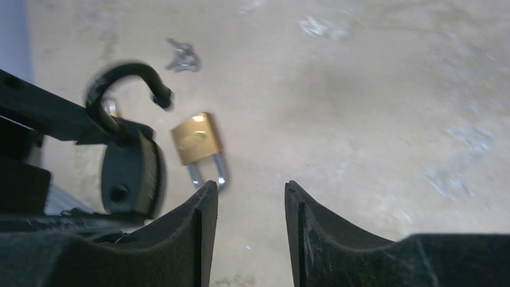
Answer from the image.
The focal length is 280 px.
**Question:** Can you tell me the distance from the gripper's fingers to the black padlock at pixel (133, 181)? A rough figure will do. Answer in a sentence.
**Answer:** The straight-line distance between the gripper tips and the black padlock at pixel (133, 181) is 7 centimeters.

